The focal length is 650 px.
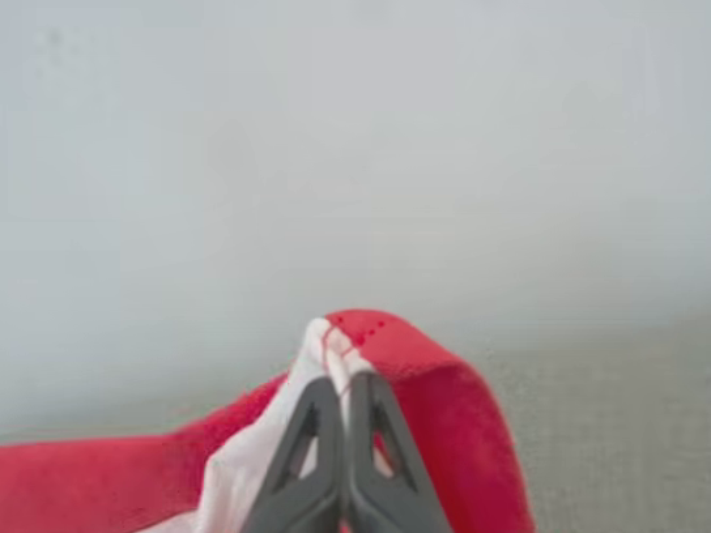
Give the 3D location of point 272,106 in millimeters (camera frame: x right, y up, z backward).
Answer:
(-60, 114, -493)

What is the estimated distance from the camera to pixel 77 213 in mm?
570

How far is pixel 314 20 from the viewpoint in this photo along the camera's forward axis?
45.9cm

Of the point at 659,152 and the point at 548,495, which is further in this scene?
the point at 659,152

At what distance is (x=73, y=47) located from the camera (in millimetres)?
496

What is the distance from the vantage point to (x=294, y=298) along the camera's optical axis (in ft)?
1.890

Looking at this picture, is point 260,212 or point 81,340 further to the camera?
point 81,340

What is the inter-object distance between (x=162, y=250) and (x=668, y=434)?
1.425 ft

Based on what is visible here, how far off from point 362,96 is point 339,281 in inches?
6.16

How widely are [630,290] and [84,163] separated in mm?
454

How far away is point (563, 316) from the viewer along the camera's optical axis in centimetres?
53.8

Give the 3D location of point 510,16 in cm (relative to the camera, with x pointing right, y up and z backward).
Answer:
(9.9, 15.7, -43.6)

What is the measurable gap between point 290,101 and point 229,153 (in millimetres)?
67

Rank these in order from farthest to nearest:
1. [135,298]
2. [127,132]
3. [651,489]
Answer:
[135,298] > [127,132] > [651,489]

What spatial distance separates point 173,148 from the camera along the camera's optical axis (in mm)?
524

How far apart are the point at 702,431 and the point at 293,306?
14.50 inches

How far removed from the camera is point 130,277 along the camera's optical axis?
0.595m

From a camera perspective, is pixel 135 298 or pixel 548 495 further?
pixel 135 298

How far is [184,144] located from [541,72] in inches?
10.52

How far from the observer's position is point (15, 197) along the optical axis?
1.879 ft

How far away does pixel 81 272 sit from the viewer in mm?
601

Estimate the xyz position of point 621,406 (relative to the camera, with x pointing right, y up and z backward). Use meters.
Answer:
(0.138, -0.072, -0.319)

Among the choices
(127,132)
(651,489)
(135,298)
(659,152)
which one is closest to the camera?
(651,489)
